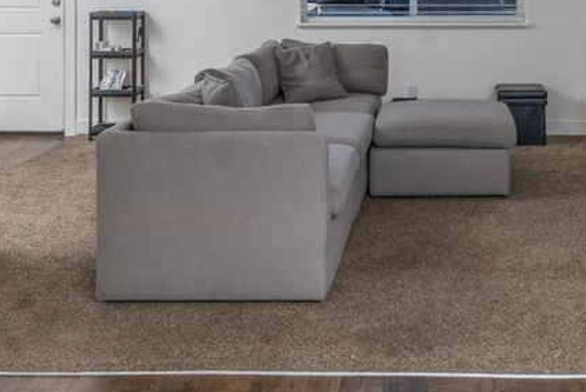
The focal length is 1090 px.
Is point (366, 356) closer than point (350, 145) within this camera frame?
Yes

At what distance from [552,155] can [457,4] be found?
156 cm

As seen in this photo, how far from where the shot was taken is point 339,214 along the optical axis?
14.9ft

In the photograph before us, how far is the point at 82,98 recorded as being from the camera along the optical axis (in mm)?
8464

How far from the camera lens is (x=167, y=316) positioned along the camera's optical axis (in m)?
4.13

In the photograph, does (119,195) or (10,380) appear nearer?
(10,380)

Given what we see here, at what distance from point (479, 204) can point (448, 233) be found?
28.1 inches

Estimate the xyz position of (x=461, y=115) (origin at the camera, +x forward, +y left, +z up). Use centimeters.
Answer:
(616, -96, 46)

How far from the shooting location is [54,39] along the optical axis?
331 inches

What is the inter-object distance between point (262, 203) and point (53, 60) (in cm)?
473

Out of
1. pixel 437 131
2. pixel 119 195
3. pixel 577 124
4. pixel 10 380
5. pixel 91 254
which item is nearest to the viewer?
pixel 10 380

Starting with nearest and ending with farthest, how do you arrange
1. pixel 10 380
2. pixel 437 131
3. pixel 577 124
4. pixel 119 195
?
1. pixel 10 380
2. pixel 119 195
3. pixel 437 131
4. pixel 577 124

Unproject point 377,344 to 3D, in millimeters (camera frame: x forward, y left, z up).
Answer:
(3772, -291, -505)

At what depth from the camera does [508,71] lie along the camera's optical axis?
26.7ft

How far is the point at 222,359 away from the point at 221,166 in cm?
81

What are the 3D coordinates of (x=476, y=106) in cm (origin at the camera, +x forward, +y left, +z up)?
(648, -110, 53)

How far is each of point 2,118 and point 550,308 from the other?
5624 mm

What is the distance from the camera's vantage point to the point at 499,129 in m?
6.02

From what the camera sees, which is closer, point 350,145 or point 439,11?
point 350,145

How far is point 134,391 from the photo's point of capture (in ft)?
11.3

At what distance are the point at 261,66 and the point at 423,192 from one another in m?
1.28

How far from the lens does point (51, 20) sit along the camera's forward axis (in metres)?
8.38

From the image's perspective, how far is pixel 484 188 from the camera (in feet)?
19.9
